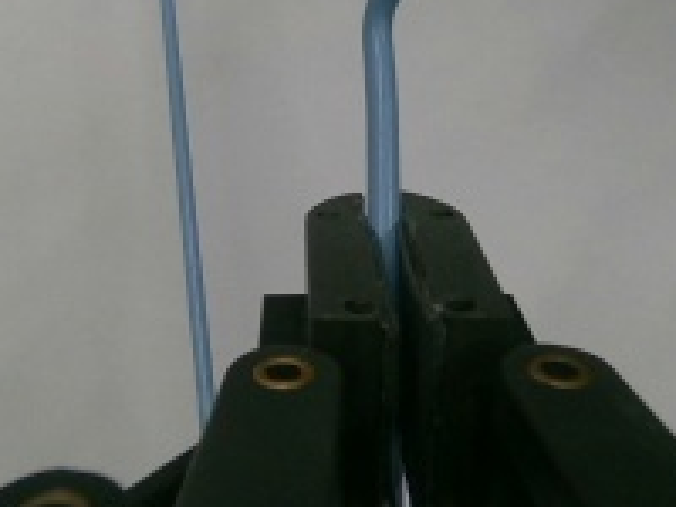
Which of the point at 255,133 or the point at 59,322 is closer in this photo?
the point at 59,322

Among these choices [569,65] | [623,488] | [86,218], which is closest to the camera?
[623,488]

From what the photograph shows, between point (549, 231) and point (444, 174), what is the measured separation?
3.8 cm

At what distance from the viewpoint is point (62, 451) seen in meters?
0.203

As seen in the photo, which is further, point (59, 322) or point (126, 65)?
point (126, 65)

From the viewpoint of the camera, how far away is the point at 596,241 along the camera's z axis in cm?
22.9

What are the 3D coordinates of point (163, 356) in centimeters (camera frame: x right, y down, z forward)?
(-5.1, 3.0, 21.4)

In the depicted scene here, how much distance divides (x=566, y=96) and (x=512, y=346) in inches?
7.95

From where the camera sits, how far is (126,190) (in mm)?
240

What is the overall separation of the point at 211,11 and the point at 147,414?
154mm

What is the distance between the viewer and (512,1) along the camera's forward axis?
0.275 metres

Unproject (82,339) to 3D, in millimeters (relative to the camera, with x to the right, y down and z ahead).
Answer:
(-76, 26, 217)

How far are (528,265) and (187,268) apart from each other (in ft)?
0.343

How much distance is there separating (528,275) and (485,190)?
0.032m

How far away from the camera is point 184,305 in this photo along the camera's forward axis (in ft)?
0.727

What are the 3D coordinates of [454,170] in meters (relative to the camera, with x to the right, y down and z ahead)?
(0.038, -0.027, 0.241)

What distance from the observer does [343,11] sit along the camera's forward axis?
0.900 feet

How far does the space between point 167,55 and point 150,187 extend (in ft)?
0.188

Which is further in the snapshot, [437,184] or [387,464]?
[437,184]

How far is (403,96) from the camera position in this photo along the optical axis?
256 millimetres

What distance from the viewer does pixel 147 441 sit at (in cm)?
20.4

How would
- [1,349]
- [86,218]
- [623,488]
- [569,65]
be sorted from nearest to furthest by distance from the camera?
[623,488] → [1,349] → [86,218] → [569,65]

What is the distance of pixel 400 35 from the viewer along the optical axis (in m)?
0.268
